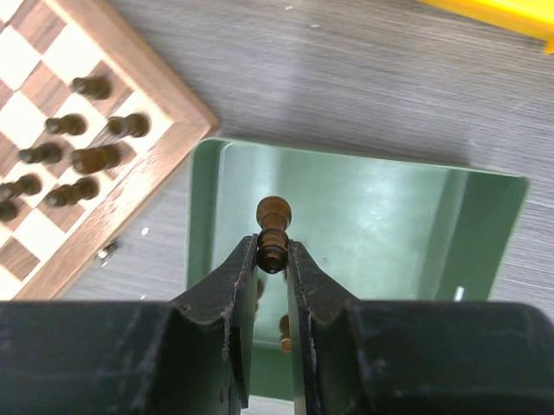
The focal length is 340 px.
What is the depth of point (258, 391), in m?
0.251
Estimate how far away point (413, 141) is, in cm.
24.9
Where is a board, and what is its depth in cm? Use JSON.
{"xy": [54, 41], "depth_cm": 22.4}
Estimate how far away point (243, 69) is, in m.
0.245
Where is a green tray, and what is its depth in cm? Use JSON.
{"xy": [396, 229], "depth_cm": 26.6}
